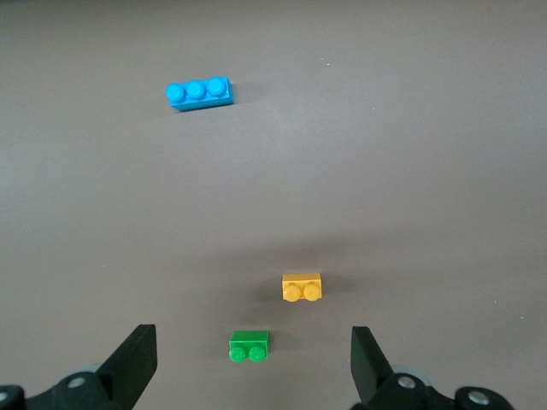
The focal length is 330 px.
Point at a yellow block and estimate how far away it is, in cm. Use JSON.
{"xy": [299, 285], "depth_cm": 53.7}
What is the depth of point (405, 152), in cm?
53.5
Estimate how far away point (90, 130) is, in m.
0.553
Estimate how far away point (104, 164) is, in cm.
55.9
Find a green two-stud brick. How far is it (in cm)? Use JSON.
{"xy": [248, 343], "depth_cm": 54.2}
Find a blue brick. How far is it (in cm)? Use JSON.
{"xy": [194, 94], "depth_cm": 49.2}
